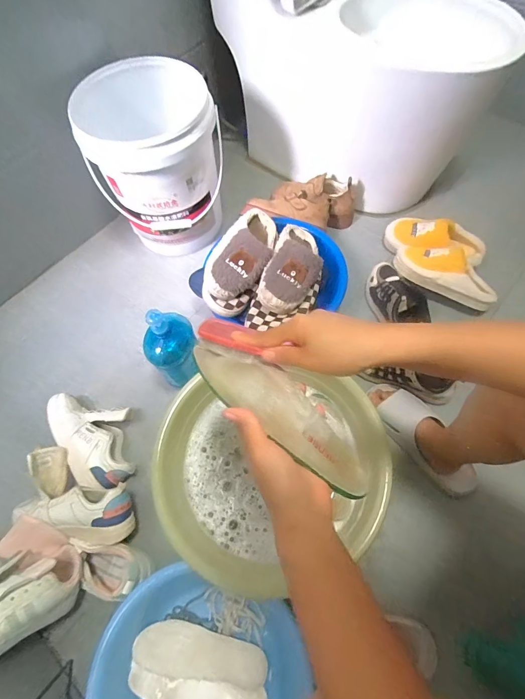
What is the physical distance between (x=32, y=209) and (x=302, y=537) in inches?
41.29

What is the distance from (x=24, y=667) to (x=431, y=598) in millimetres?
677

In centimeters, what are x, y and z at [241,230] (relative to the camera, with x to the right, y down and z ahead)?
(-4.6, -26.2, 76.9)

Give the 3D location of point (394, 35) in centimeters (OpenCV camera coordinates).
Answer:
(32.9, -78.3, 87.1)

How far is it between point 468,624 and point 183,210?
1.00 meters

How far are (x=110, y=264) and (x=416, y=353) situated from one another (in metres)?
0.91

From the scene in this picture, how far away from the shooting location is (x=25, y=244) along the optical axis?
95.6 cm

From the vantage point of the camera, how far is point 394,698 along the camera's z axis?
0.22 m

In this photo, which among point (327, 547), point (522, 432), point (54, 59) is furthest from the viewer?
point (54, 59)

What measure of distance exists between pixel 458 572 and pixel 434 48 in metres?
1.17

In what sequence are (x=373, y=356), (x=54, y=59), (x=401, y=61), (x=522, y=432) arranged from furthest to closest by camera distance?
1. (x=401, y=61)
2. (x=54, y=59)
3. (x=522, y=432)
4. (x=373, y=356)

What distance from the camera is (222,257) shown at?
75.1cm

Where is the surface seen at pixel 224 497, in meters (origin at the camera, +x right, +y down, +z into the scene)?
(-0.070, 0.275, 0.648)

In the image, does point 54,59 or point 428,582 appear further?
point 54,59

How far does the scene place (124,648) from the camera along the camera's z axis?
0.60 meters

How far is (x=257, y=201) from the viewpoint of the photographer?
0.92 m

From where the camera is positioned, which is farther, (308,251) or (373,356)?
(308,251)

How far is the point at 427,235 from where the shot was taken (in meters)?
0.88

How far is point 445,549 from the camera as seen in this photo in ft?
2.17

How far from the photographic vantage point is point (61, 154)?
2.883ft

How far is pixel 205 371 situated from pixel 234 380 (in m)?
0.03

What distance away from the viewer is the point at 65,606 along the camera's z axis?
0.59 m
